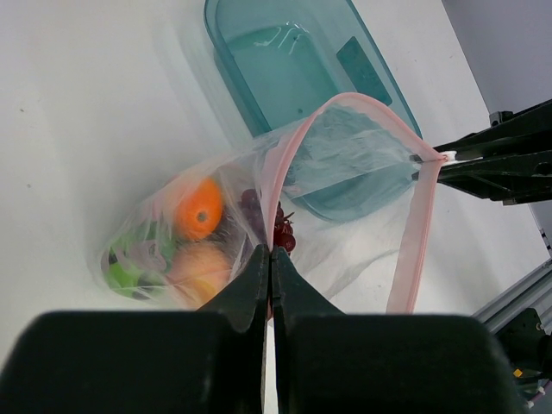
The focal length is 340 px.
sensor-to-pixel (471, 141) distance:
245 mm
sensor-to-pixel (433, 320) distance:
34 mm
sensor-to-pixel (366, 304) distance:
522 mm
